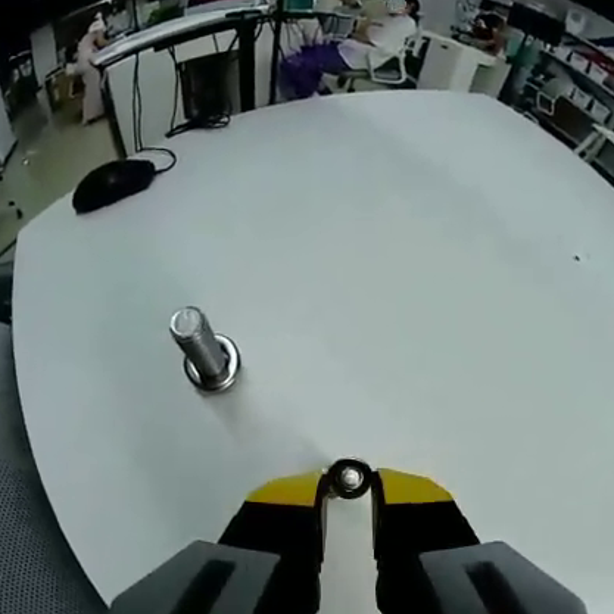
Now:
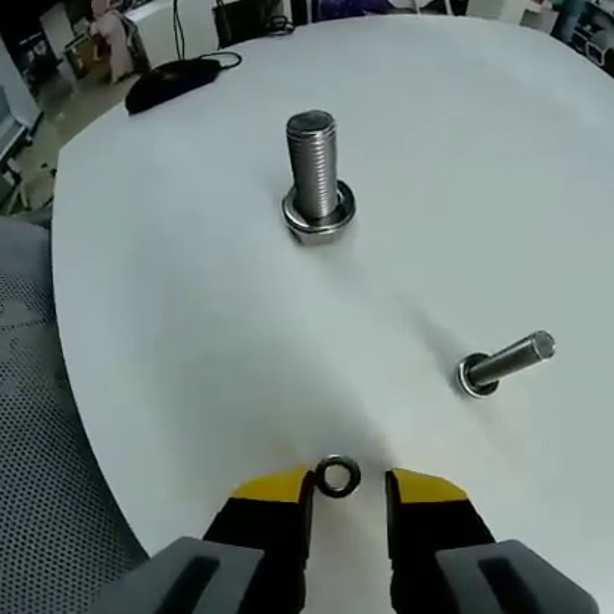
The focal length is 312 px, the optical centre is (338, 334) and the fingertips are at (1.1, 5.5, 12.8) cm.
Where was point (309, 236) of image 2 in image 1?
[207, 391]
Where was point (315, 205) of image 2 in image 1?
[207, 367]
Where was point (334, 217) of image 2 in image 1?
[224, 374]
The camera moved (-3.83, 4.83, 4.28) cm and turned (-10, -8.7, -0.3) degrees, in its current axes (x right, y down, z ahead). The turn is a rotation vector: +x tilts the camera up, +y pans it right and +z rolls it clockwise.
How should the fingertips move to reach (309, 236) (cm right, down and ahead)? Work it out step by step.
Same point in image 1: (207, 391)
Lens distortion: too large to triangulate
Depth ~ 14.7 cm
Right of the camera ~ -1.4 cm
Down from the camera ~ -4.8 cm
From the fingertips = (right, down, depth) - fingertips = (-1.4, -4.8, 14.7) - (1.1, 5.5, 12.8) = (-2.5, -10.3, 1.9) cm
Between the fingers? no
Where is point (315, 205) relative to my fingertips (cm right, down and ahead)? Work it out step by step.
Same point in image 1: (207, 367)
Lens distortion: too large to triangulate
Depth ~ 13.4 cm
Right of the camera ~ -1.0 cm
Down from the camera ~ -5.9 cm
From the fingertips = (right, down, depth) - fingertips = (-1.0, -5.9, 13.4) - (1.1, 5.5, 12.8) = (-2.1, -11.4, 0.6) cm
Between the fingers? no
